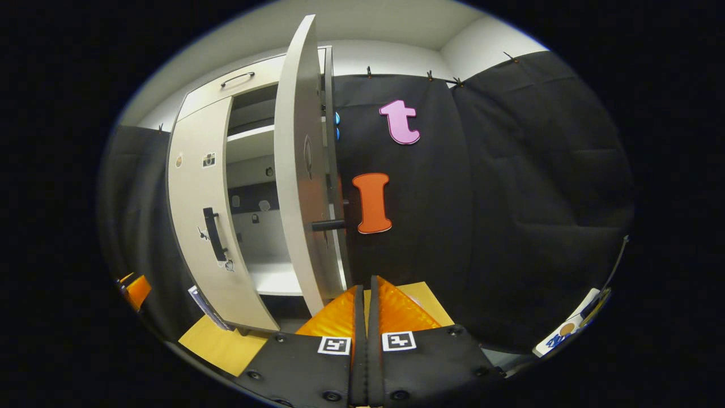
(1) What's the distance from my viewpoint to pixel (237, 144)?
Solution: 14.5 inches.
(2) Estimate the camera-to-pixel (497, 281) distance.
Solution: 29.7 inches.
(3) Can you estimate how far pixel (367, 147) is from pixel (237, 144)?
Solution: 25.3 inches.
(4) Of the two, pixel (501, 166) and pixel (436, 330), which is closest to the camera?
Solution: Pixel (436, 330).
